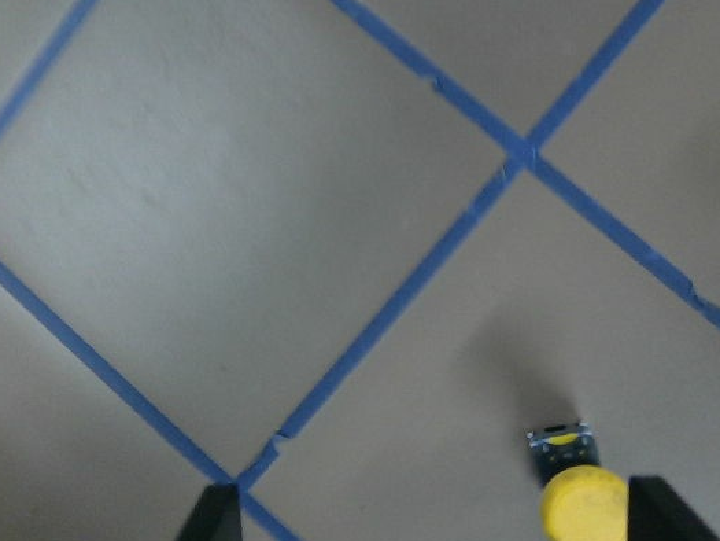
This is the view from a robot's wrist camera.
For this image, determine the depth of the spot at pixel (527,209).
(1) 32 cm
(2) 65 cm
(1)
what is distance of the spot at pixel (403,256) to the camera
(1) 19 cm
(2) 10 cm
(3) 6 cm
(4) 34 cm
(4)
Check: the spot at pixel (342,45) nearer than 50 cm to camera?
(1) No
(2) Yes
(2)
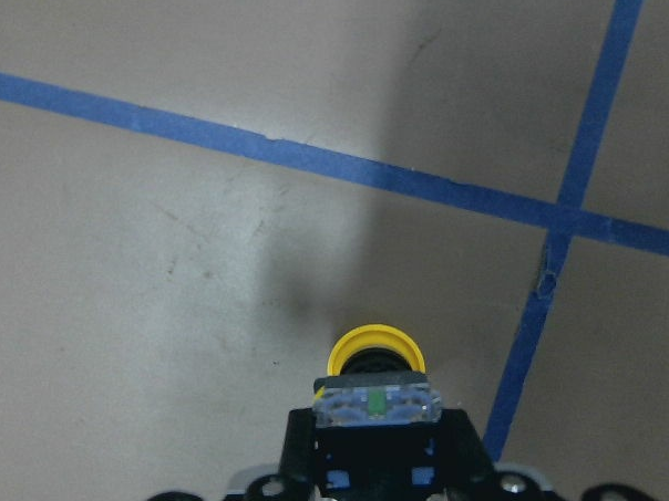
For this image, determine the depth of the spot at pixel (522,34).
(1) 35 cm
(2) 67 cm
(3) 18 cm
(3)
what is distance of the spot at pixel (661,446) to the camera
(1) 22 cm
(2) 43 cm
(1)
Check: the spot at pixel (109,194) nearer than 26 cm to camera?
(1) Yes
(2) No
(1)
